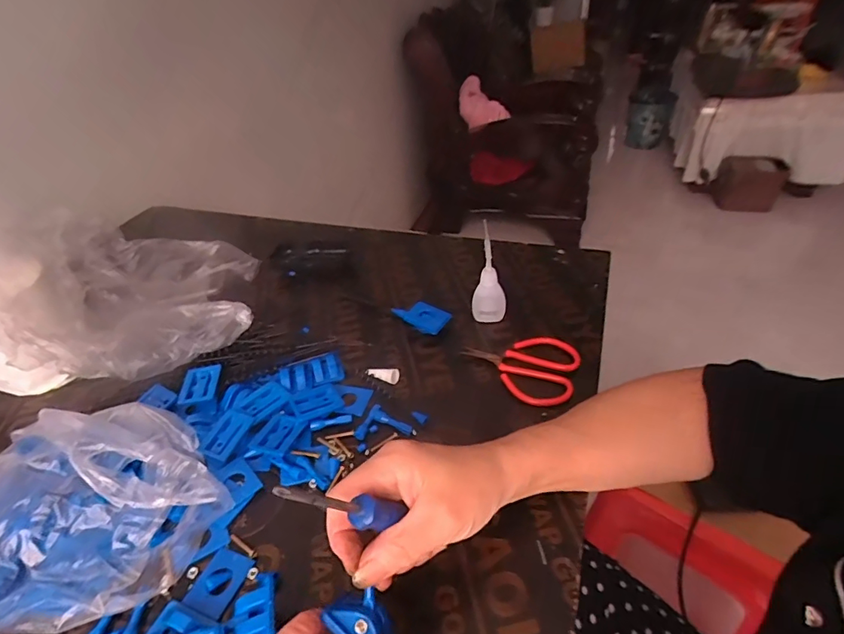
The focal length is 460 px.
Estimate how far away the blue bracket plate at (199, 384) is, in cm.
45.6
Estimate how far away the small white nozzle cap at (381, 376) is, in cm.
46.2
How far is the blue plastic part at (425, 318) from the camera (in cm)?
52.4
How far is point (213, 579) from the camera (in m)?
0.325
